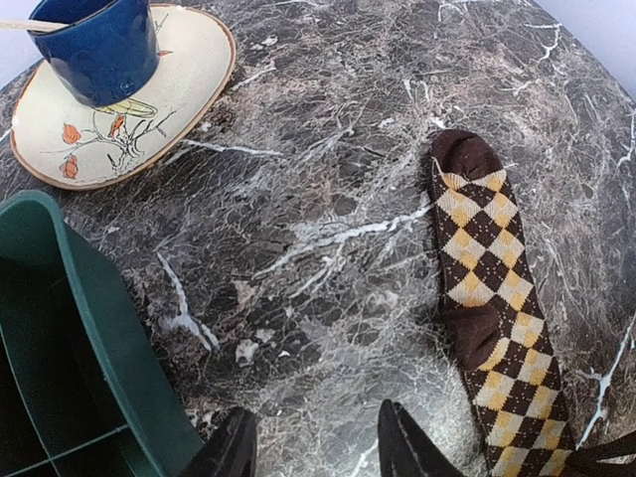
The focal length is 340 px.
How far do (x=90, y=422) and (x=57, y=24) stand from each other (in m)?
0.26

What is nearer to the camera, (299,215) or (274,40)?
(299,215)

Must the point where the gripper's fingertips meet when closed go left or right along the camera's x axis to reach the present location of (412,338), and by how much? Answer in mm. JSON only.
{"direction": "right", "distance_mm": 62}

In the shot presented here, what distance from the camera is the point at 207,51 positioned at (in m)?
0.24

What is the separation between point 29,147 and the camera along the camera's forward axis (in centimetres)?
19.9

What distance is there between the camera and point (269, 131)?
0.24 metres

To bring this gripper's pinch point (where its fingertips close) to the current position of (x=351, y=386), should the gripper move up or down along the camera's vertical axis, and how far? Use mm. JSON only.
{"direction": "down", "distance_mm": 34}

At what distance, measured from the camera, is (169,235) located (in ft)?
0.68

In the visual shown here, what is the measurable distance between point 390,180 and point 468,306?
10.1 cm

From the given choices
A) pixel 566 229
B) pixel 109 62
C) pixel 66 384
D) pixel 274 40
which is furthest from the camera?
pixel 274 40

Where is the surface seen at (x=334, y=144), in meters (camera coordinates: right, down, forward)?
(0.018, -0.068, 0.239)

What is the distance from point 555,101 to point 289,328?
1.172ft

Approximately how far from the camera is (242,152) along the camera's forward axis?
23.1 cm

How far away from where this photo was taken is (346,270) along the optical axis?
21.0cm

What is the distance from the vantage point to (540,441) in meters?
0.17

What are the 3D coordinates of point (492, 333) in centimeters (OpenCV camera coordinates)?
(11.4, 5.8, 18.7)

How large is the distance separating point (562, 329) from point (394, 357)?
0.474 ft

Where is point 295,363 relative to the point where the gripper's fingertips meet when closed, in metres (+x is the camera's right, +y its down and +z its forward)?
(-0.010, 0.020, 0.100)

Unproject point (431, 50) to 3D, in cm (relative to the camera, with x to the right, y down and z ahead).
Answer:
(12.0, -18.6, 28.6)

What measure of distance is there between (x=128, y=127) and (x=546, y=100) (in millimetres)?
398

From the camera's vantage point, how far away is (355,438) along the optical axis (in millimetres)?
178

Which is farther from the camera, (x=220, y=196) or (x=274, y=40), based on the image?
(x=274, y=40)

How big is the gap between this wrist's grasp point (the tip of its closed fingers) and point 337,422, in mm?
107

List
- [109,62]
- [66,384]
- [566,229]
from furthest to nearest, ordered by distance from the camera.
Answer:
[566,229] > [109,62] > [66,384]

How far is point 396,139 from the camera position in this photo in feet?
0.80

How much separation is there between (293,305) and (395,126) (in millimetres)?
155

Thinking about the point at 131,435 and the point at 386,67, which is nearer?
the point at 131,435
